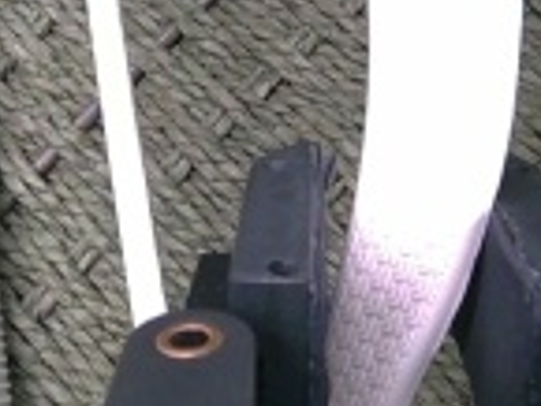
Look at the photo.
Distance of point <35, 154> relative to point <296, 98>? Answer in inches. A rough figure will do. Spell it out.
two inches
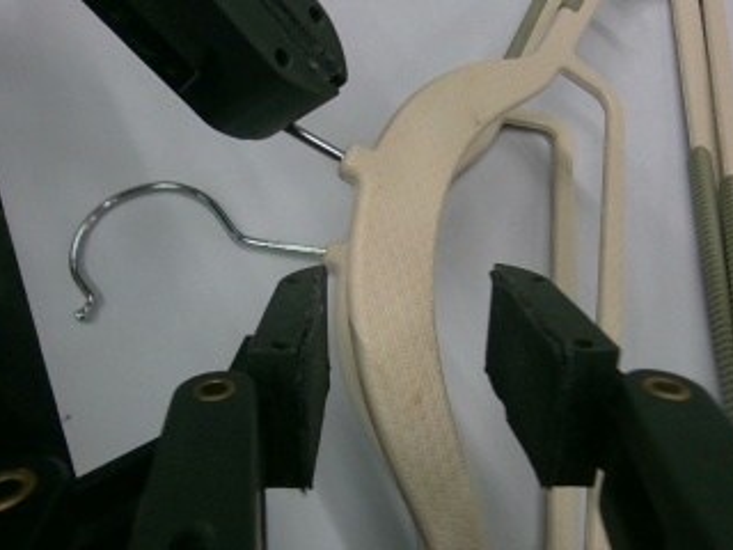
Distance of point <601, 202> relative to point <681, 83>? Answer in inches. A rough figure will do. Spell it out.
three inches
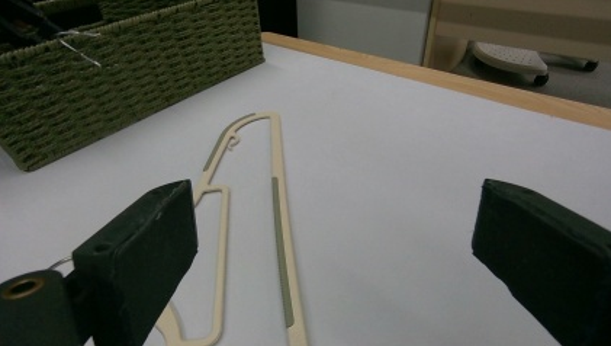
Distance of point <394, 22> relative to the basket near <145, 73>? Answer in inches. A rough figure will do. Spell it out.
fifty-two inches
